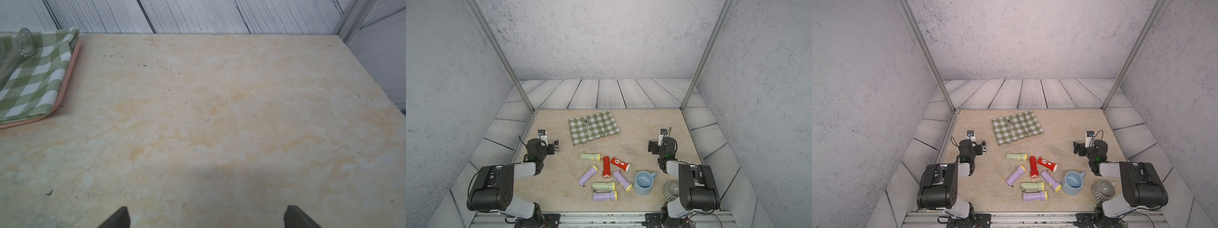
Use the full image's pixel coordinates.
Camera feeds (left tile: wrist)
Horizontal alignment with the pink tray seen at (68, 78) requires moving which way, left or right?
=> Left
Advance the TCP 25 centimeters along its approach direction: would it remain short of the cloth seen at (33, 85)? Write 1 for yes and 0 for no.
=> 0
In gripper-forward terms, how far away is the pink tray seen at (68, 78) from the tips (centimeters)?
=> 18.3 centimeters
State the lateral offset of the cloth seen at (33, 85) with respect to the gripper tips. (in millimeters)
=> Left: 265 millimeters
